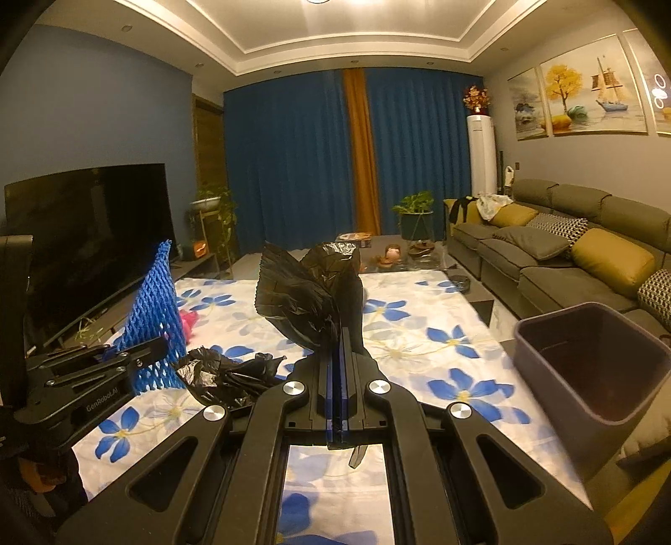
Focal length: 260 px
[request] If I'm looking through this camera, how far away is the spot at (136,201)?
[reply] Approximately 144.4 centimetres.
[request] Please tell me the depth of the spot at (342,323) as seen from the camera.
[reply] Its depth is about 11.6 centimetres.
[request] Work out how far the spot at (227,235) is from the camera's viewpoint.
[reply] Maybe 246.2 centimetres.
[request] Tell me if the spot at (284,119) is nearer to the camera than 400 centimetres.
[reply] Yes
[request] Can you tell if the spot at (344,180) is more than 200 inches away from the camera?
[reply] No
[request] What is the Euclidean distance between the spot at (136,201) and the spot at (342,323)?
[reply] Somewhere around 204.3 centimetres.
